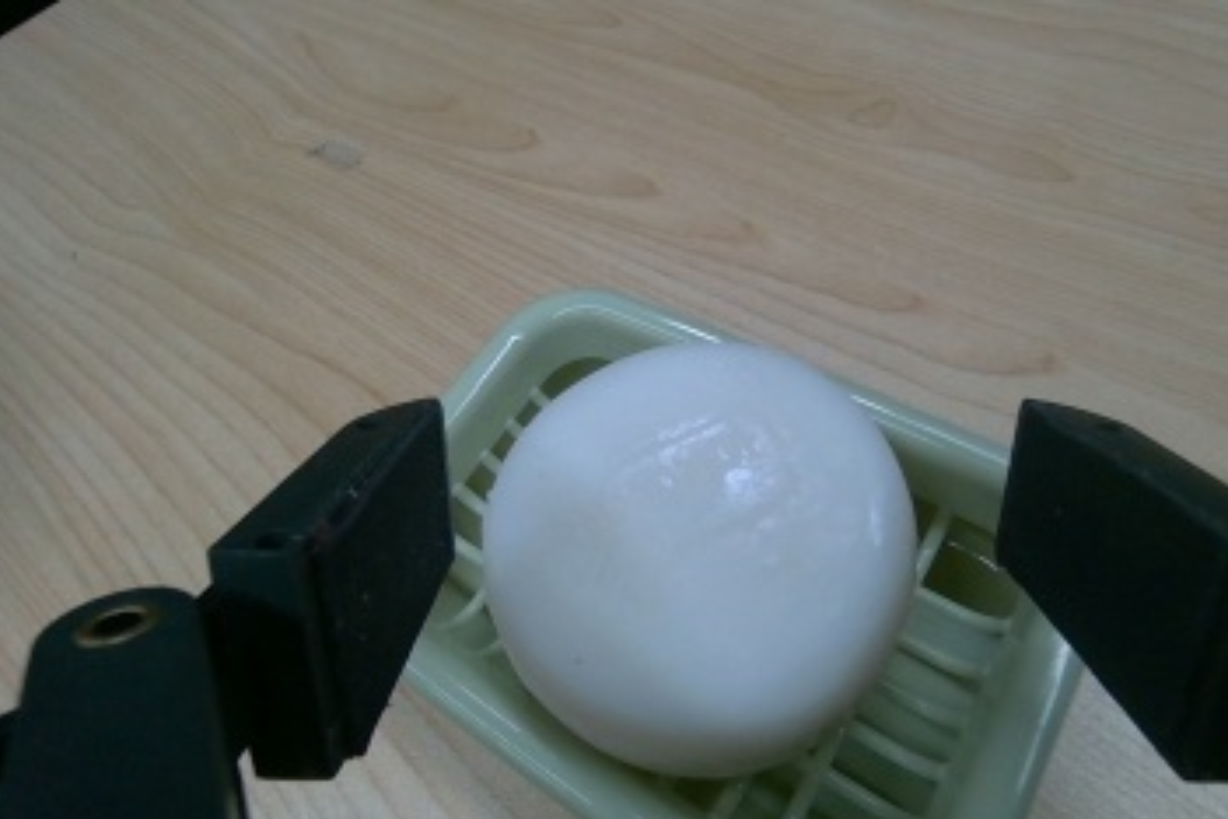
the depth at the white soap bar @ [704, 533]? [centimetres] 10.7 centimetres
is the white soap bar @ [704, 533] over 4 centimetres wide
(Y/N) Y
